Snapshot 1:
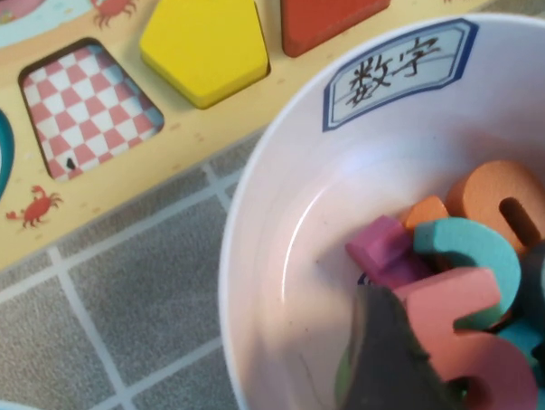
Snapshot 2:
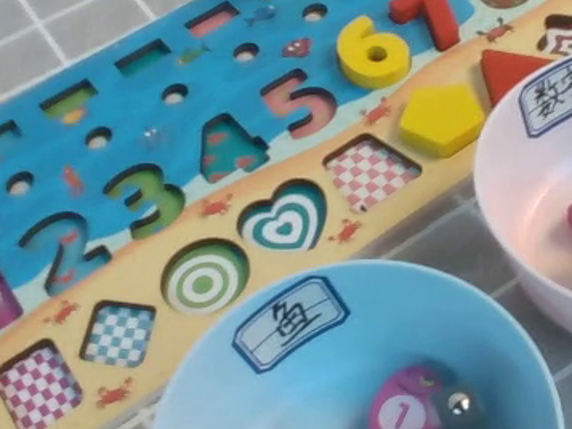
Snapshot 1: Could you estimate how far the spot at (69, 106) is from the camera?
6.3 inches
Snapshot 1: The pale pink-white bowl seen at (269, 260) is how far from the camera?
5.7 inches
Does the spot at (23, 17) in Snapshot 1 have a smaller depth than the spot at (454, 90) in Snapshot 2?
yes
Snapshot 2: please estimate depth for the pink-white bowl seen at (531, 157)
14.4 inches
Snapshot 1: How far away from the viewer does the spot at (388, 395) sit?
2.5 inches
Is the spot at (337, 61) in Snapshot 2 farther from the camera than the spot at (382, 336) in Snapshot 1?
yes
